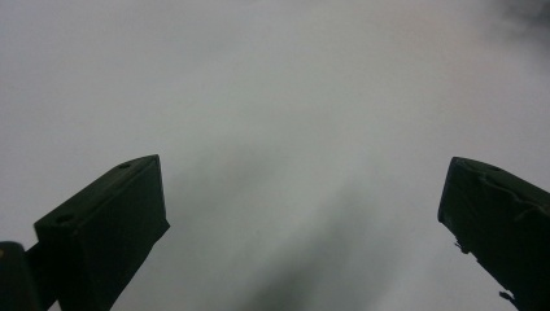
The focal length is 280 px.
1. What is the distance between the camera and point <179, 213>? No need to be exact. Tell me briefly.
From where the picture was taken, point <179, 213> is about 15 cm away.
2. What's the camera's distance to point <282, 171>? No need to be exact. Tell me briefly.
The distance between the lens and point <282, 171> is 17 cm.
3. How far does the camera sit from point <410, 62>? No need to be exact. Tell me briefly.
The depth of point <410, 62> is 24 cm.
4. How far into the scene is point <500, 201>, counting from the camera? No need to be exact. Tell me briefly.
The camera sees point <500, 201> at a depth of 7 cm.
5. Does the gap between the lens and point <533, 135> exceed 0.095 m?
Yes
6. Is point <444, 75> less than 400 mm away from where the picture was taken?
Yes
